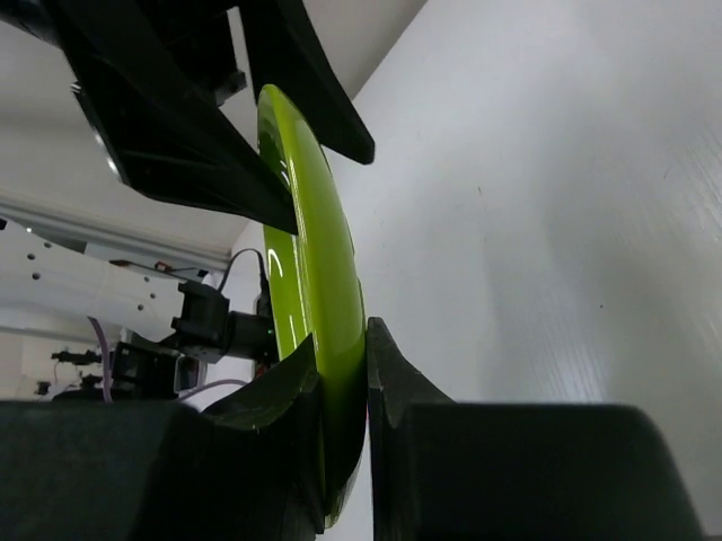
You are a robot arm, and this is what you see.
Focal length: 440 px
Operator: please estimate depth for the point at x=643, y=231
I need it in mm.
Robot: 239
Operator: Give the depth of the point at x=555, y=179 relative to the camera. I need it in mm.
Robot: 297
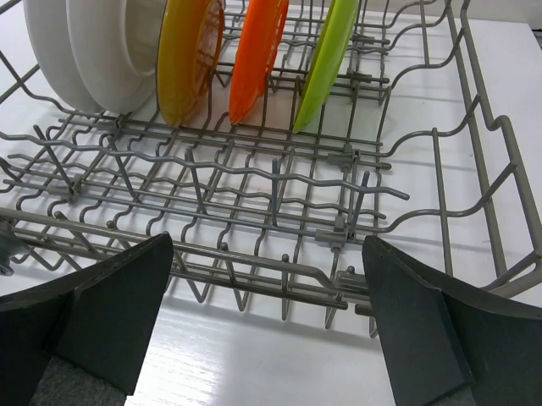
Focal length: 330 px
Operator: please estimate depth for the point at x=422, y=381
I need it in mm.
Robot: 87
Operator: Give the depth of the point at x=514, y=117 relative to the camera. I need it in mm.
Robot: 349
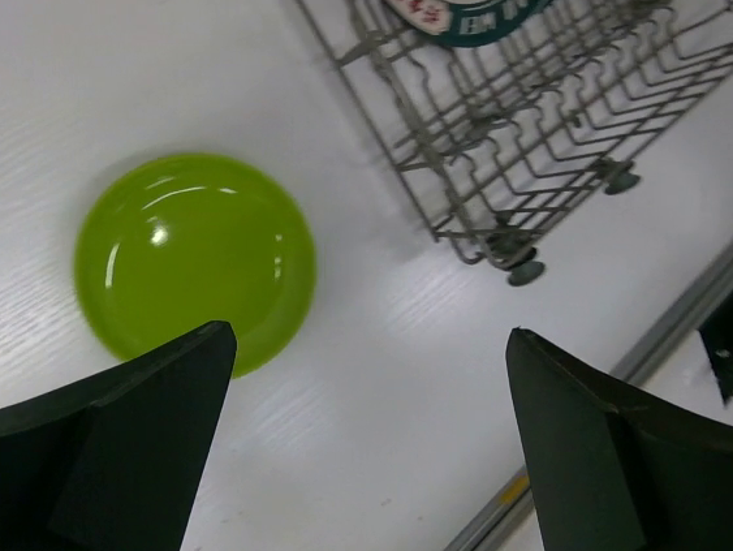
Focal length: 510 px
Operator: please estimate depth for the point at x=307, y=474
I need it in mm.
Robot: 397
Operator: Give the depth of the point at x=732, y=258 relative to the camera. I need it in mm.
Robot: 598
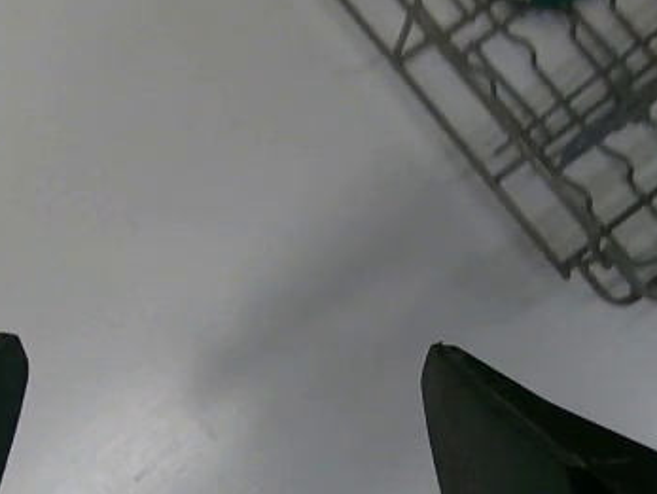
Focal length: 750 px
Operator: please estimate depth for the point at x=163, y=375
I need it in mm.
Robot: 401
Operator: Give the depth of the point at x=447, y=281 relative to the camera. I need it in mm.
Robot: 421
